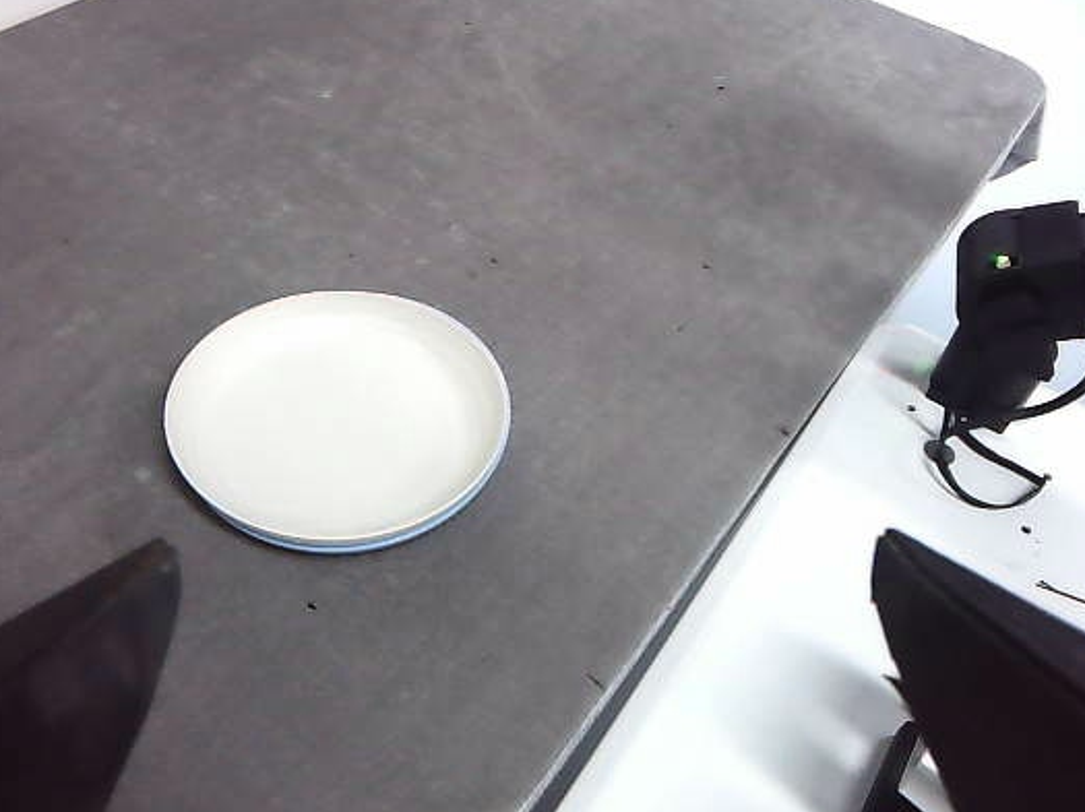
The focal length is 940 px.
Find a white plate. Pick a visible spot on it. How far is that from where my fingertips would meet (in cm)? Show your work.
Where the fingertips would meet: at (538, 561), depth ~ 12.3 cm
White plate: at (337, 418), depth ~ 59.5 cm
Ahead = object depth - fingertip depth = 59.5 - 12.3 = 47.2 cm
Right of the fingertips ~ -12.3 cm
Down from the fingertips ~ 2.3 cm
Total distance = sqrt(ahead**2 + right**2 + down**2) = sqrt(47.2**2 + (-12.3)**2 + 2.3**2) = 48.8 cm
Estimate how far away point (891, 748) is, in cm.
47.7
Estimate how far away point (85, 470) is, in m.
0.56
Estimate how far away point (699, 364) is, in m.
0.66
